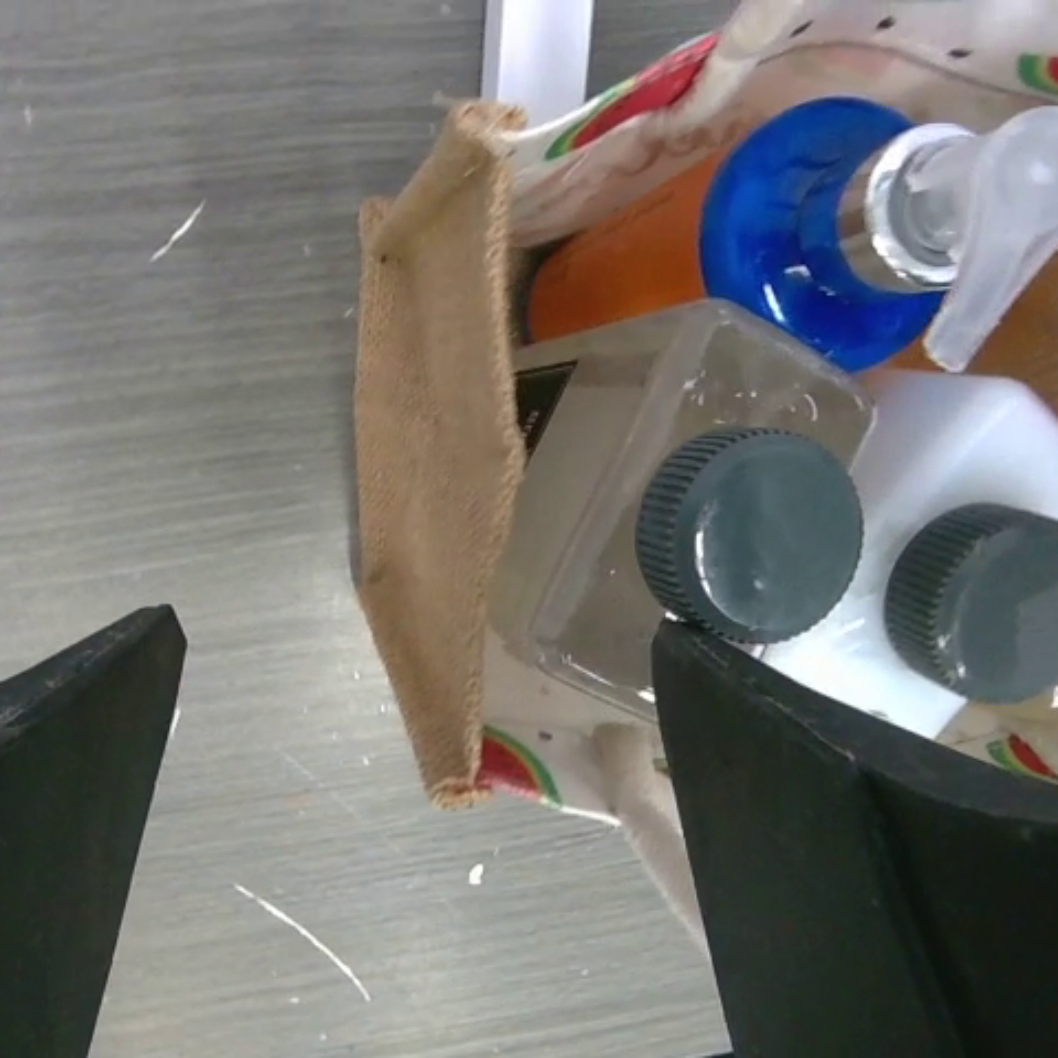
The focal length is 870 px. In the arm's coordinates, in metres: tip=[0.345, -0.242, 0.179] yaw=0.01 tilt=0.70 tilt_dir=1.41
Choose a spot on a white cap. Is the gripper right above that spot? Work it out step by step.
White cap: at (995, 199)
Where the gripper would land: (357, 491)
Error right in the picture: about 0.085 m
Error up in the picture: about 0.071 m
Picture right, in the arm's axes = (cos(yaw), sin(yaw)) = (cos(0.01), sin(0.01)) = (1.000, 0.010)
Picture up, in the arm's axes = (-sin(yaw), cos(yaw)) = (-0.010, 1.000)
Move = error right * picture right + error up * picture up = 0.085 * (1.000, 0.010) + 0.071 * (-0.010, 1.000) = (0.084, 0.072) m
Target = tip + move = (0.345, -0.242) + (0.084, 0.072) = (0.429, -0.170) m
Length of the move = sqrt(0.084^2 + 0.072^2) = 0.111 m
Lined up (within 0.02 m)? 0.111 >= 0.02, so no
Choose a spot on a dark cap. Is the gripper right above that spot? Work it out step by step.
Dark cap: at (750, 512)
Where the gripper would land: (357, 491)
Error right in the picture: about 0.050 m
Error up in the picture: about 0.022 m (measured parallel to the ground, though from here the point appears below the landing spot)
Picture right, in the arm's axes = (cos(yaw), sin(yaw)) = (cos(0.01), sin(0.01)) = (1.000, 0.010)
Picture up, in the arm's axes = (-sin(yaw), cos(yaw)) = (-0.010, 1.000)
Move = error right * picture right + error up * picture up = 0.050 * (1.000, 0.010) + 0.022 * (-0.010, 1.000) = (0.050, 0.022) m
Target = tip + move = (0.345, -0.242) + (0.050, 0.022) = (0.395, -0.220) m
Length of the move = sqrt(0.050^2 + 0.022^2) = 0.055 m
Lined up (within 0.02 m)? 0.055 >= 0.02, so no
